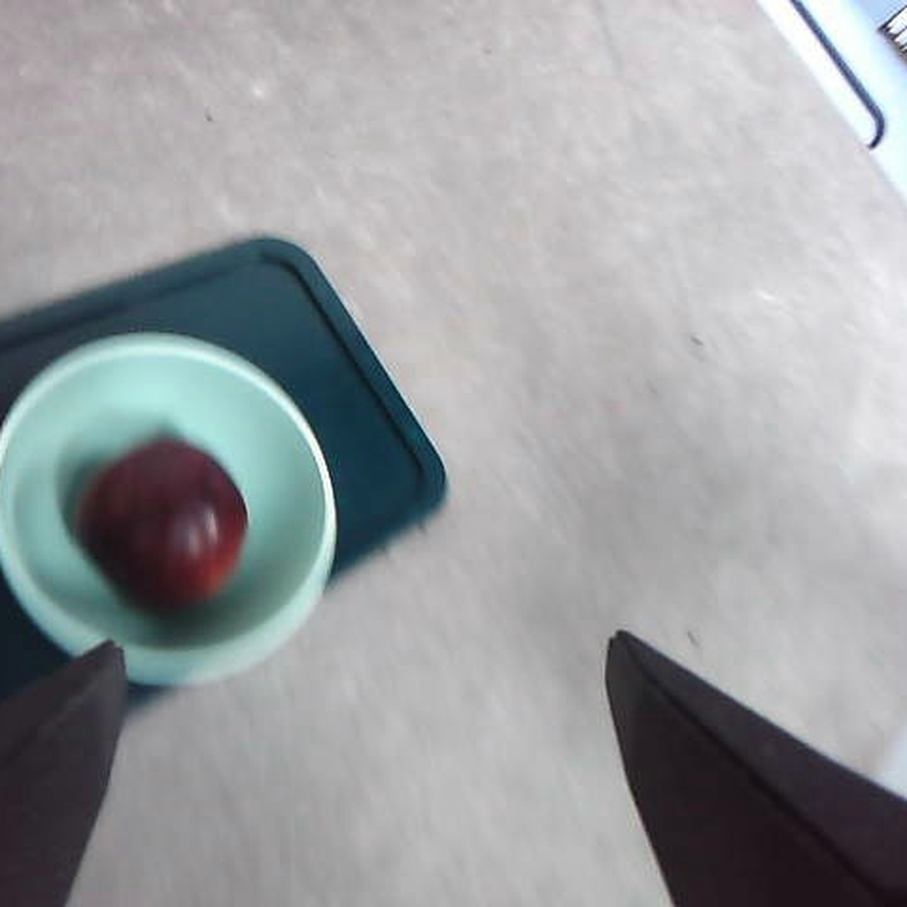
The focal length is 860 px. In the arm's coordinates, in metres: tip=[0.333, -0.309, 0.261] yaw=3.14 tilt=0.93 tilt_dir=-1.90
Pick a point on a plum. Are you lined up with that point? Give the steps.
Plum: pixel (167, 524)
Going straight down, the gripper lands at: (119, 828)
Error right in the image ≈ -0.006 m (as if seen from straight overhead; perspective puts the point's pixel right of the landing spot)
Error up in the image ≈ 0.091 m
Image right, in the arm's axes = (cos(yaw), sin(yaw)) = (cos(3.14), sin(3.14)) = (-1.000, 0.002)
Image up, in the arm's axes = (-sin(yaw), cos(yaw)) = (-0.002, -1.000)
Move = error right × image right + error up × image up = -0.006 × (-1.000, 0.002) + 0.091 × (-0.002, -1.000) = (0.006, -0.091) m
New position = tip + move = (0.333, -0.309) + (0.006, -0.091) = (0.339, -0.400) m
Length of the move = √(0.006² + (-0.091)²) = 0.091 m
Lined up (within 0.02 m)? 0.091 ≥ 0.02, so no
